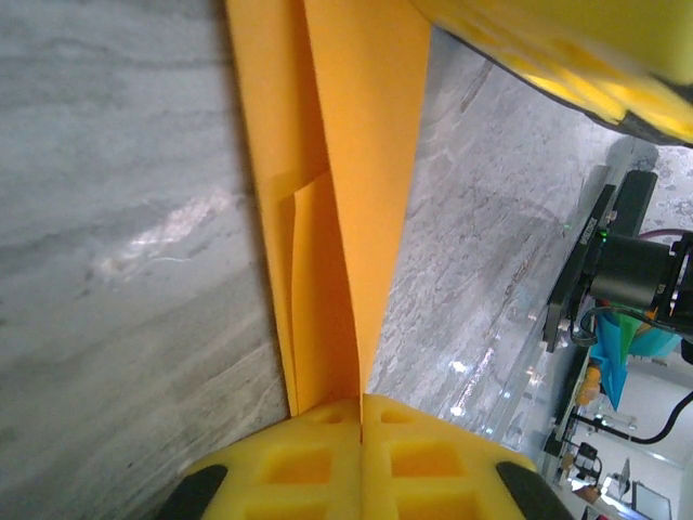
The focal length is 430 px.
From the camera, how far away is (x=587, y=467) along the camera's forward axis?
3348 mm

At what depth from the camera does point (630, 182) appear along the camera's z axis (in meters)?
0.568

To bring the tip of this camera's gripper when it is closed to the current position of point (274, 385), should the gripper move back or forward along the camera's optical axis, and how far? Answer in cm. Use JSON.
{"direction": "back", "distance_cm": 1.8}

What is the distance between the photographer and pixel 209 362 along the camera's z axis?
0.061 meters

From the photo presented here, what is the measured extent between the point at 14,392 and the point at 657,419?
4384 mm

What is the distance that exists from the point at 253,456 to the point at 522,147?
0.142 meters

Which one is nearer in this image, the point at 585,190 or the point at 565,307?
the point at 585,190

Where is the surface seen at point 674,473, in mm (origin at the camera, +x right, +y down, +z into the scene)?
(2720, 1799, 3551)

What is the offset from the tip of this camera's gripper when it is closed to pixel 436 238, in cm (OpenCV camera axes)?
(2.2, -4.1, 2.3)

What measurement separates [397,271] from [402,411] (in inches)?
1.34

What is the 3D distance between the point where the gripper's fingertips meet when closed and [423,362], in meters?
0.047

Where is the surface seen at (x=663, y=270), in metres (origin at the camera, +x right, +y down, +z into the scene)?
(0.262, 0.008, 0.353)

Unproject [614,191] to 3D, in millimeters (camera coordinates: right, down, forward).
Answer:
(277, -73, 444)

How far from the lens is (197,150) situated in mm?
51

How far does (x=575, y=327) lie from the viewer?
0.358 metres

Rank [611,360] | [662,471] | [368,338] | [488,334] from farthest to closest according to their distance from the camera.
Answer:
1. [662,471]
2. [611,360]
3. [488,334]
4. [368,338]

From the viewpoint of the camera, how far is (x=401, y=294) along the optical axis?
0.352 feet

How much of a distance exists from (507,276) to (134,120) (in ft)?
0.585

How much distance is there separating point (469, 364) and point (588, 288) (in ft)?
0.862

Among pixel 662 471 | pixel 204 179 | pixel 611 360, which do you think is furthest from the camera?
pixel 662 471

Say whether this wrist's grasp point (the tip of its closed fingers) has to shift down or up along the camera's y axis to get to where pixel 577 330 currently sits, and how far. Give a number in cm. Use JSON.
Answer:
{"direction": "down", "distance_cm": 2.4}

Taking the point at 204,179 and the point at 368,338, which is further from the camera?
the point at 368,338

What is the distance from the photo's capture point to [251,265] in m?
0.063

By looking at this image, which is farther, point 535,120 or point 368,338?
point 535,120

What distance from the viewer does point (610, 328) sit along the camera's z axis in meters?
0.764

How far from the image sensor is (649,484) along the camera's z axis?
3.481m
